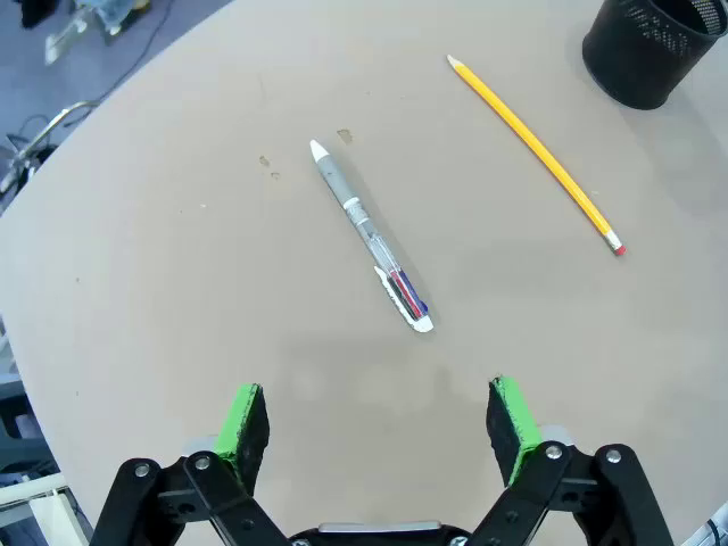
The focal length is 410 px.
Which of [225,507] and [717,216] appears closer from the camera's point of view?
[225,507]

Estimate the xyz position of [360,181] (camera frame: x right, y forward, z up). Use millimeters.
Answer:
(-2, 263, 62)

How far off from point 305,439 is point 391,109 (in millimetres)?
225

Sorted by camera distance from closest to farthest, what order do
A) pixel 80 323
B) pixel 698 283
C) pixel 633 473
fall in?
pixel 633 473
pixel 698 283
pixel 80 323

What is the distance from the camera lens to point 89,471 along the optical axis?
0.271m

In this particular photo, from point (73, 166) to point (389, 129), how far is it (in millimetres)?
288

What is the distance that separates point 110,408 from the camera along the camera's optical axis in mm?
273

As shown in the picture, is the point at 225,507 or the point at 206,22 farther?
the point at 206,22

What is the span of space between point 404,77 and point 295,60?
0.279ft

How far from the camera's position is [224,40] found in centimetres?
29.4

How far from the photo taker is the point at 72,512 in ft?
2.570

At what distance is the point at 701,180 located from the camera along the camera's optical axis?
0.225 meters

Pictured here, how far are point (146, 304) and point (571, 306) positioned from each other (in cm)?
29.2

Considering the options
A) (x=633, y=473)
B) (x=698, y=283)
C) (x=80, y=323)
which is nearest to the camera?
(x=633, y=473)

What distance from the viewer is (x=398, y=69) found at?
26.8 centimetres

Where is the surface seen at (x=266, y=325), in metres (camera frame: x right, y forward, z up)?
(-0.062, 0.260, -0.031)

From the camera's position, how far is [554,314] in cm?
23.5

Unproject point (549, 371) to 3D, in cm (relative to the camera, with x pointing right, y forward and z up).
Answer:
(11.5, 23.1, -5.8)

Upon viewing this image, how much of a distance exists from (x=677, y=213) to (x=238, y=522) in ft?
1.003

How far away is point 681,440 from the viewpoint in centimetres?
20.8

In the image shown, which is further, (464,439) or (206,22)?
(206,22)

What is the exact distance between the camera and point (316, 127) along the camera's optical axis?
0.271 metres

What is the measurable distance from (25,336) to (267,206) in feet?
0.913
